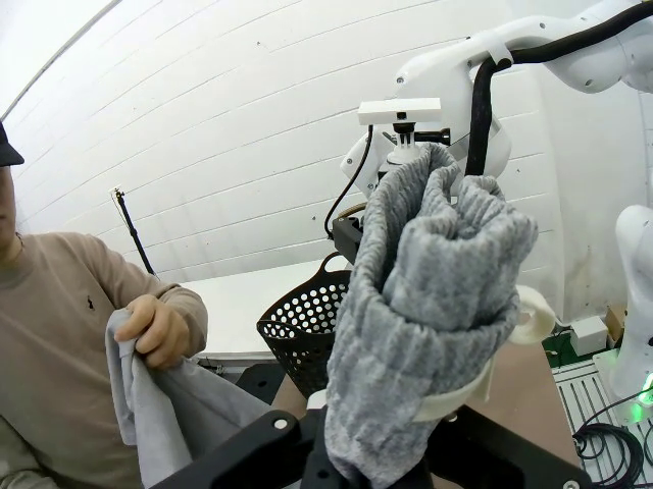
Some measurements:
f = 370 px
Prompt: Estimate, in the real 3D scene, the distance from the point at 395,33 to the point at 283,133. Answer in centimetres.
Response: 71 centimetres

Prompt: Would you say the point at 233,140 or the point at 277,37 is farther from the camera?
Response: The point at 233,140

Prompt: The point at 277,37 to the point at 167,246, how far (centimetres)?
Response: 137 centimetres

